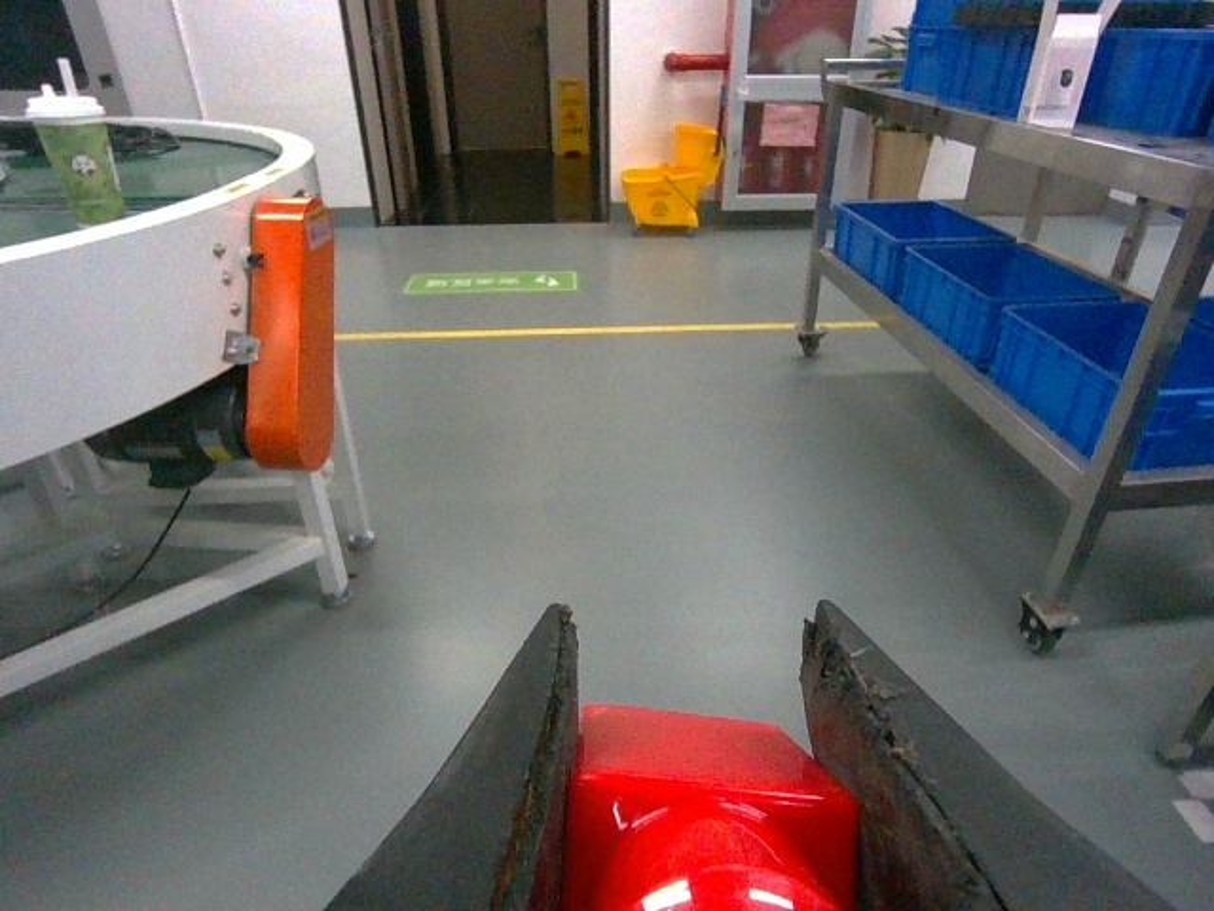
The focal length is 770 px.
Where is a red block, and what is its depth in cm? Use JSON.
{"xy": [702, 805], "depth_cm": 7.7}
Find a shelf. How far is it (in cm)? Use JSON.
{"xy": [1127, 380], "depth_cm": 120.8}
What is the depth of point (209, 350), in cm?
113.2
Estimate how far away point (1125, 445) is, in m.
1.244
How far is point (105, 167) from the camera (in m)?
1.078
